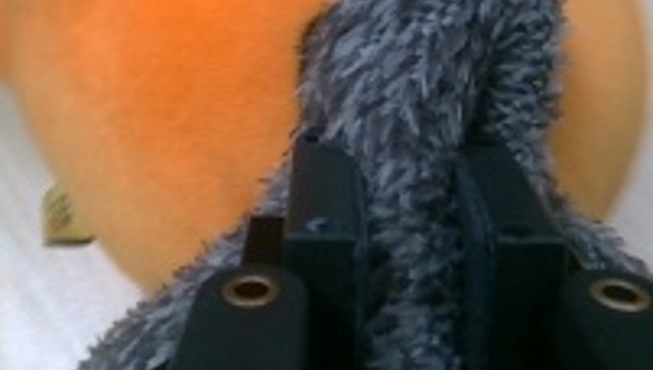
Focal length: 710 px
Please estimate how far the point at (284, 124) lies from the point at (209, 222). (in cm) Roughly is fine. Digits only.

2

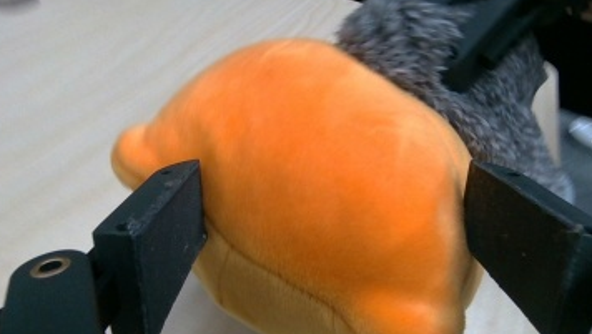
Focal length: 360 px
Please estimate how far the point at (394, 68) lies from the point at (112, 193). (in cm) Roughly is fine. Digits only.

18

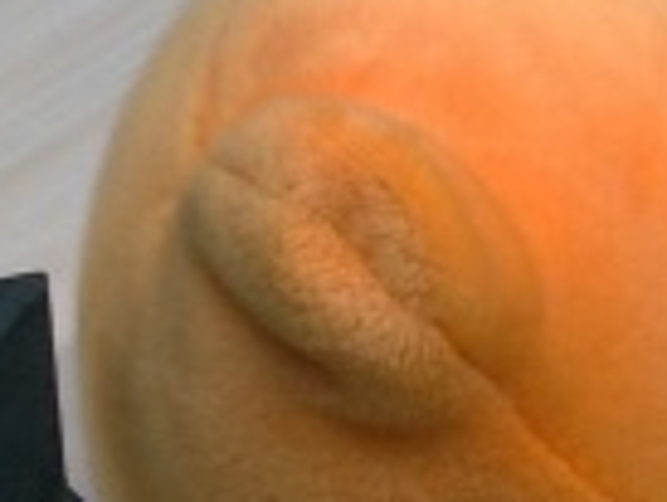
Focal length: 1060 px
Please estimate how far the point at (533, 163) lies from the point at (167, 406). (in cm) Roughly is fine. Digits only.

4

